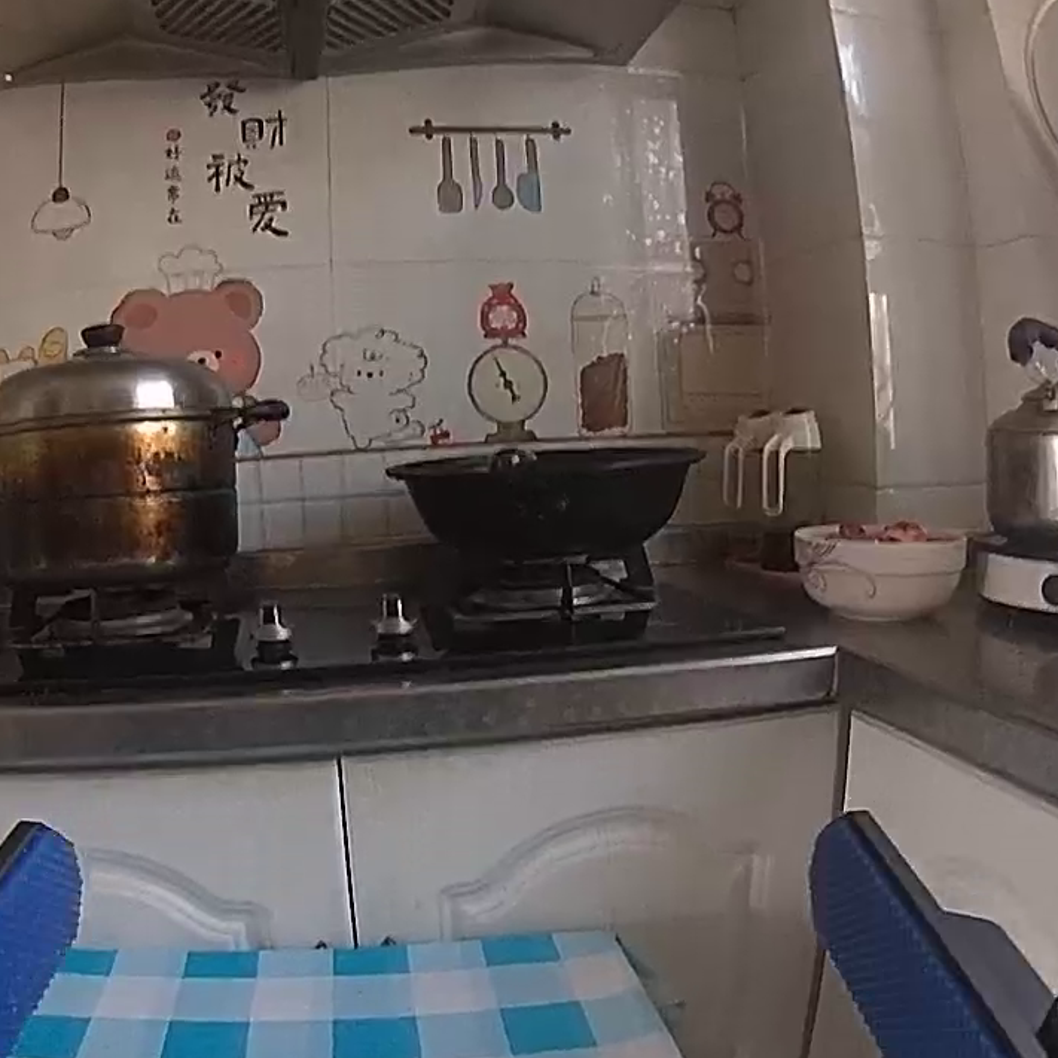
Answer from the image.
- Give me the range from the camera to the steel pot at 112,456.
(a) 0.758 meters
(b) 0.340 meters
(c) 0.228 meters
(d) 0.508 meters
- a
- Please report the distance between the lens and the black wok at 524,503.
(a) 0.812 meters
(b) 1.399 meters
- a
